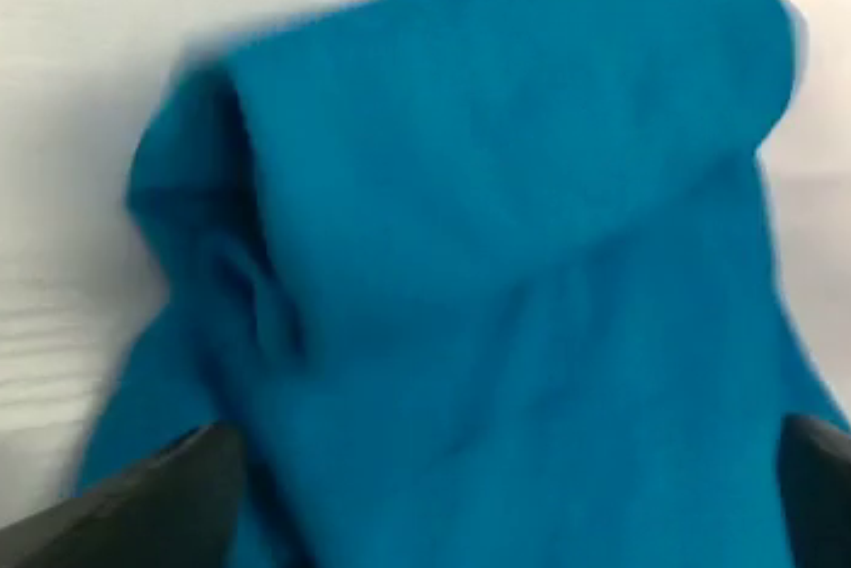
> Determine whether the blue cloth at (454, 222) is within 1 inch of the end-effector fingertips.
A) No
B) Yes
A
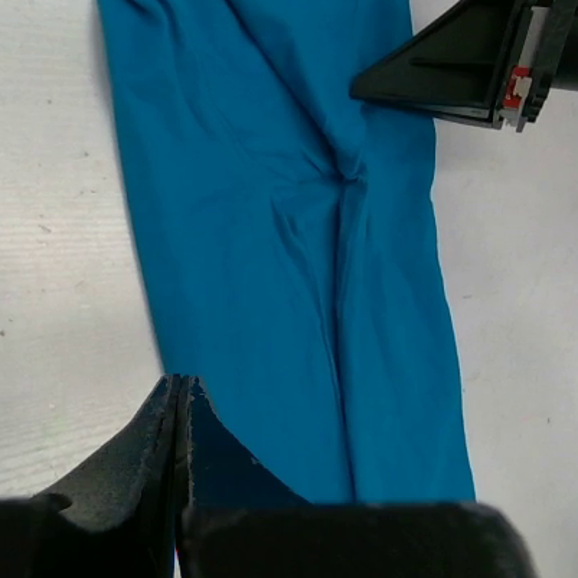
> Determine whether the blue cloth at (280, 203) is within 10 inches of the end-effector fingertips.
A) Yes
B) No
A
